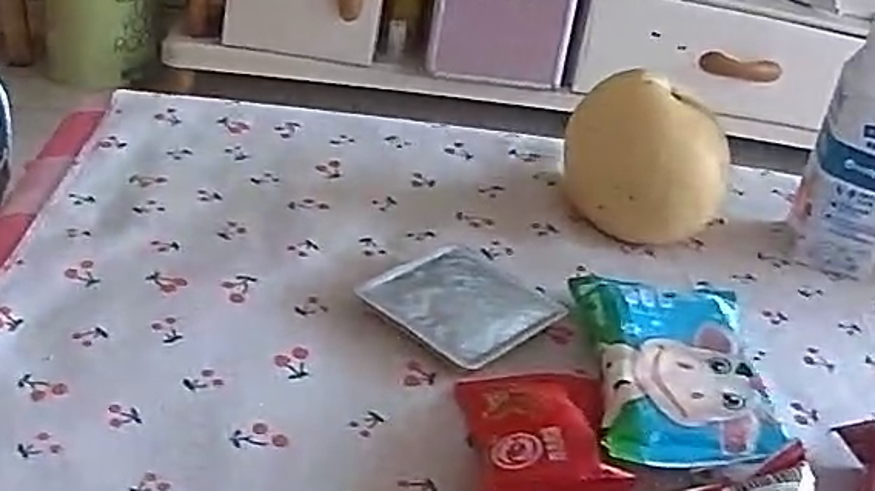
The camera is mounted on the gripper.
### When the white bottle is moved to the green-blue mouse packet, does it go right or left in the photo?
Left

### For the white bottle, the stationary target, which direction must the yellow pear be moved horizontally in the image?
Right

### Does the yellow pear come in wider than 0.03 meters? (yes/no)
Yes

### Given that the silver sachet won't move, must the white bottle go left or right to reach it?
Left

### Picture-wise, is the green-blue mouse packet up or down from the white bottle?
Down

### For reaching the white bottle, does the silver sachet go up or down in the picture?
Up

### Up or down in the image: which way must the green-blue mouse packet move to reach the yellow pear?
Up

